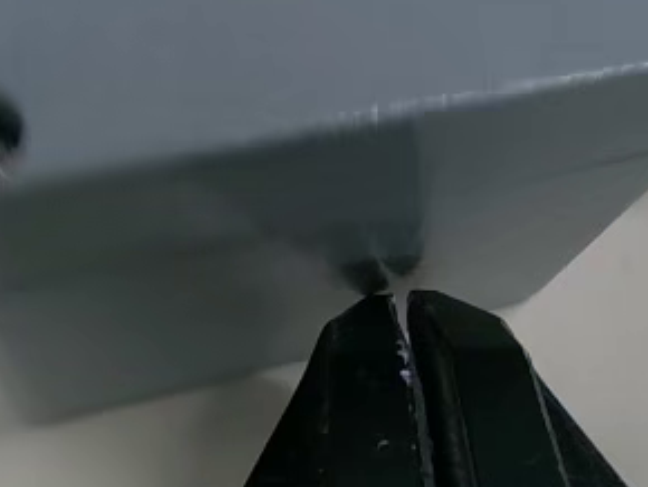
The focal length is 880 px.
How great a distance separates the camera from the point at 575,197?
9.5cm

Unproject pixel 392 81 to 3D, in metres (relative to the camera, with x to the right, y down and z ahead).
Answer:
(0.005, -0.012, 0.067)

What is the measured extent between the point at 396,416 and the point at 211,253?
2.3 centimetres

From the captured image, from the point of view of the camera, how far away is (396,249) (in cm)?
9.1

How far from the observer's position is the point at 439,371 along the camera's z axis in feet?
0.24

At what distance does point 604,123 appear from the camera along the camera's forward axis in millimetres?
78

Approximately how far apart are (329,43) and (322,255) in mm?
25

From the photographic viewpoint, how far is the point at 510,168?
0.265ft

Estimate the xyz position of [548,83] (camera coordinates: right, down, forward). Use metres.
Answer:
(0.018, -0.012, 0.069)

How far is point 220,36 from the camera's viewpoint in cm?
6.6

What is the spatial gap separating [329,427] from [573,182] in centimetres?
3.9

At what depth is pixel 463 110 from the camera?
0.223 feet

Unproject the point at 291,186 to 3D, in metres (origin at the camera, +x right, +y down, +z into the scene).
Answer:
(-0.003, -0.005, 0.071)

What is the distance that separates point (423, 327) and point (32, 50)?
3.9 centimetres

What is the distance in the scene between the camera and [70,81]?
6.2 centimetres

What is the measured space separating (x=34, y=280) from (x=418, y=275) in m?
0.05

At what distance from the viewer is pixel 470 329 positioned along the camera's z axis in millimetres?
75
